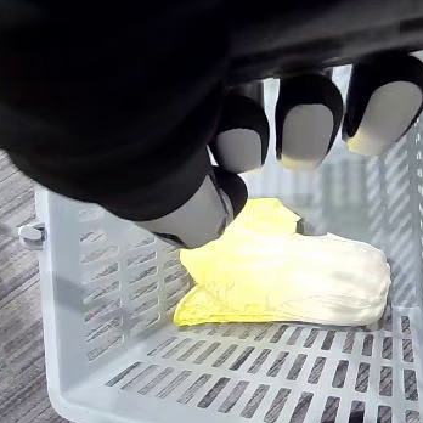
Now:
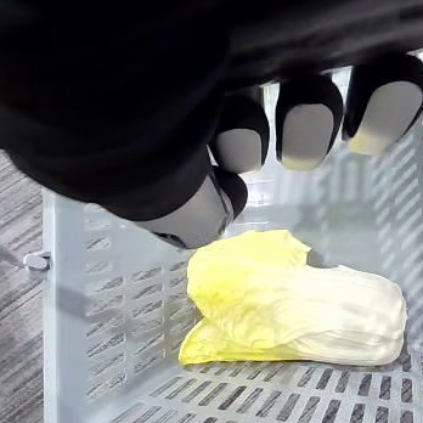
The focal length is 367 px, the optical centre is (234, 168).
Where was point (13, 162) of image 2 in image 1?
on the gripper
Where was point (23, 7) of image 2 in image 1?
on the gripper
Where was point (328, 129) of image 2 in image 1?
on the gripper
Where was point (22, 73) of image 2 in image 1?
on the gripper
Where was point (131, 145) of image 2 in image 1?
on the gripper
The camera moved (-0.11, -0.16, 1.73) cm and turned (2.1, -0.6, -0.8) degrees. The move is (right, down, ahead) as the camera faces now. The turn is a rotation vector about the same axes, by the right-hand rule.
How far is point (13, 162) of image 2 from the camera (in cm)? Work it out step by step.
Match in image 1: it moves with the camera, so can't triangulate
Depth ≈ 6.5 cm
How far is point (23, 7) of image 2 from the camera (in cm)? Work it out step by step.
Match in image 1: it moves with the camera, so can't triangulate
Depth ≈ 4.4 cm
